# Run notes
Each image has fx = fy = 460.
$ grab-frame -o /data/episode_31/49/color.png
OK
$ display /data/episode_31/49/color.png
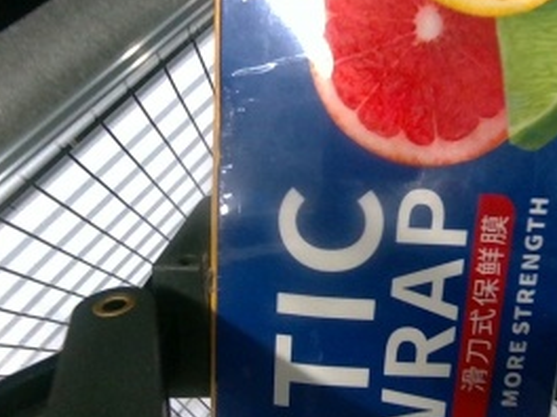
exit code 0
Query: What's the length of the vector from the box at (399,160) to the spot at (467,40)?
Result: 1.6 cm.
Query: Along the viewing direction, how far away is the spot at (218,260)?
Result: 6.2 cm.
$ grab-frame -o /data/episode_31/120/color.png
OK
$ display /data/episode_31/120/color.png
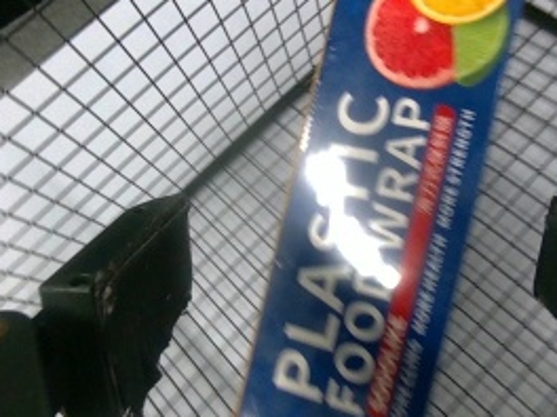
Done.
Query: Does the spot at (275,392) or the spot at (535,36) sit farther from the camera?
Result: The spot at (535,36).
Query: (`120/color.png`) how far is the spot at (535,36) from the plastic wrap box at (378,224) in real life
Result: 18.8 cm.
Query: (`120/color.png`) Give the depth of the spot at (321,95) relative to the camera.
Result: 12.7 cm.
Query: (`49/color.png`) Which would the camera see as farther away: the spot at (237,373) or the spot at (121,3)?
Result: The spot at (121,3).
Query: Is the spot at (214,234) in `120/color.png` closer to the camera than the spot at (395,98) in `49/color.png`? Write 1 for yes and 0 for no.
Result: 0
